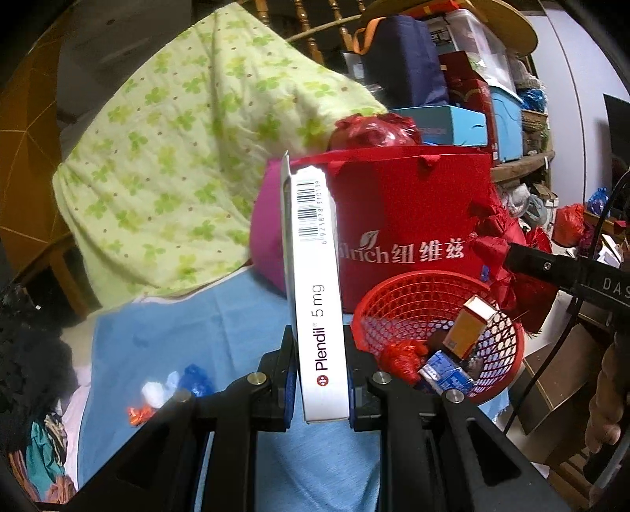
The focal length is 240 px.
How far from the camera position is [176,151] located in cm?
84.8

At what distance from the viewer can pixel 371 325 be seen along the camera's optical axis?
34.5 centimetres

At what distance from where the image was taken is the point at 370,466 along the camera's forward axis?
0.23 metres

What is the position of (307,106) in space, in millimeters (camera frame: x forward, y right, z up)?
(594, -19, 482)

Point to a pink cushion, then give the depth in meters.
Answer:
(268, 236), 0.607 meters

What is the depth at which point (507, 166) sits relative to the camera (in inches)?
24.53

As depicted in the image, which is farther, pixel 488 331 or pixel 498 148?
pixel 498 148

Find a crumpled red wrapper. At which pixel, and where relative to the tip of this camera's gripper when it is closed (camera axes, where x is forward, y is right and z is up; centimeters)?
(402, 355), offset (19.6, 13.2, -9.2)

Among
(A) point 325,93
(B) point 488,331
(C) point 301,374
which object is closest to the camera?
(C) point 301,374

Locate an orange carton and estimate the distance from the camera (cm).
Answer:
(471, 327), 28.0 cm

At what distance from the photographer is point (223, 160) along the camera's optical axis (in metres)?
0.91

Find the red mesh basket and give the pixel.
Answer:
(508,355)

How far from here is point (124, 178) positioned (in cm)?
77.3

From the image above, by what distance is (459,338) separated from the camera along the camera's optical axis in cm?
29.9

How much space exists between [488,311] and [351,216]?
254 millimetres

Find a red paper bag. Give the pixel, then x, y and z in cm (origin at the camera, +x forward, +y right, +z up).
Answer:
(414, 205), at (31.0, 14.0, 9.0)

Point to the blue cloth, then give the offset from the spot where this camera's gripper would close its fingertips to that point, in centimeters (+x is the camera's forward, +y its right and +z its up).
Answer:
(165, 327), offset (49.3, -45.1, -14.2)

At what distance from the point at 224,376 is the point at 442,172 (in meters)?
0.52

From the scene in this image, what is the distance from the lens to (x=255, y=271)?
32.70 inches

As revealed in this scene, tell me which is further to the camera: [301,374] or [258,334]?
[258,334]

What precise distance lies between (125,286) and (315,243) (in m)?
1.19

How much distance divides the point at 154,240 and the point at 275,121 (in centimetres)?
69.8

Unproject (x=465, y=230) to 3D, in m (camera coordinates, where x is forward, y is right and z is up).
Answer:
(0.317, 0.234, 0.060)
